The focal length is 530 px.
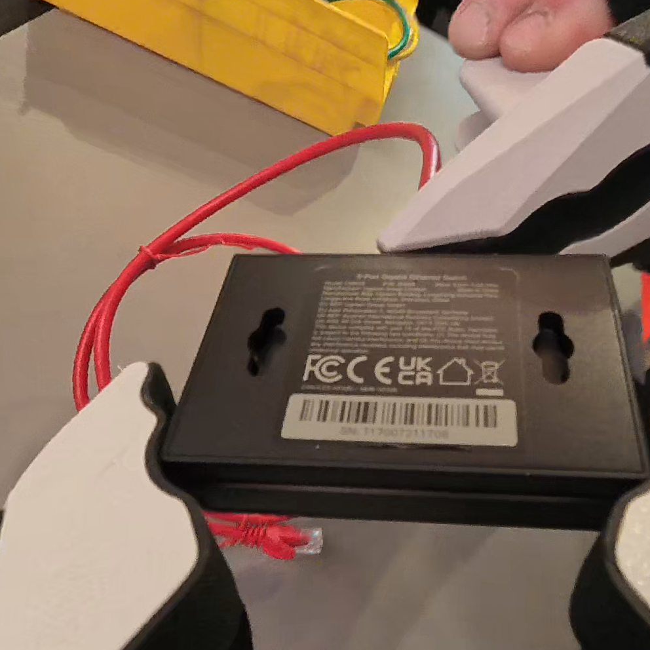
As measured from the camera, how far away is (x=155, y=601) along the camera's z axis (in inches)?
2.64

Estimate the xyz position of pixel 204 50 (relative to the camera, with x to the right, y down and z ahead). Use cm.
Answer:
(-8.8, -21.2, 47.7)

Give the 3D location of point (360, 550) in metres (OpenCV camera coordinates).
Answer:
(0.022, 0.129, 0.283)

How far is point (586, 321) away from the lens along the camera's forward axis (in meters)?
0.10

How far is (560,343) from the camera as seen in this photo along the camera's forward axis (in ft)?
0.32

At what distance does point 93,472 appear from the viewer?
0.09 metres

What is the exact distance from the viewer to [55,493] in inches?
3.47

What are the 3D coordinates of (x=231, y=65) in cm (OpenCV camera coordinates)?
(-6.8, -20.3, 48.0)

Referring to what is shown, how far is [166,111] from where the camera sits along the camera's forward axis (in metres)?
0.46

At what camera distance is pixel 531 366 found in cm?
9.1

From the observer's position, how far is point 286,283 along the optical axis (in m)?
0.12

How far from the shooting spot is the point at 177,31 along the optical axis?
47.2 centimetres
